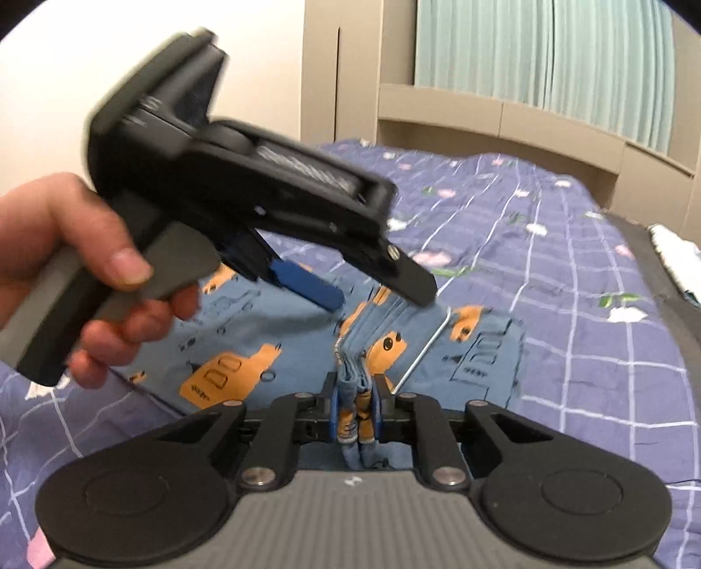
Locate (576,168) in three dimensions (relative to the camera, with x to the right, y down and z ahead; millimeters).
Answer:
(1187, -722, 1333)

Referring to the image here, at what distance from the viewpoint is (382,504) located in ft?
0.16

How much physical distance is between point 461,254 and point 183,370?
0.35 m

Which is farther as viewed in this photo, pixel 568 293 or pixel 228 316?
pixel 568 293

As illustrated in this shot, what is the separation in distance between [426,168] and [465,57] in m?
1.45

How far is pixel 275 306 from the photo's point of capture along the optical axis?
28.7 centimetres

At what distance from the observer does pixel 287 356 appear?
24.0 centimetres

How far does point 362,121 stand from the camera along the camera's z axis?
172.7 cm

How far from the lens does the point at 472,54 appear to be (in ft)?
5.13

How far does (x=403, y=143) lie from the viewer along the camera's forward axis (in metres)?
1.90

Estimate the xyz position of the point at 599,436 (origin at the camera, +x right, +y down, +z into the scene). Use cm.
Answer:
(18.6, 10.1, 17.9)

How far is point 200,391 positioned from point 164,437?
0.518 ft

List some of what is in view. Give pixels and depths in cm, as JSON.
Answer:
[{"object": "pants", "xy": [228, 372], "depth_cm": 22.2}]

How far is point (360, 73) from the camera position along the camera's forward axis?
1559 mm

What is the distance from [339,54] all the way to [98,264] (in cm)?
208.5

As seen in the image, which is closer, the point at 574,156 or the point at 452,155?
the point at 574,156

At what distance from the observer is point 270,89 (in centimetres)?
157.0

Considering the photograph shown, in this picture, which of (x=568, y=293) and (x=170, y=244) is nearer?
(x=170, y=244)
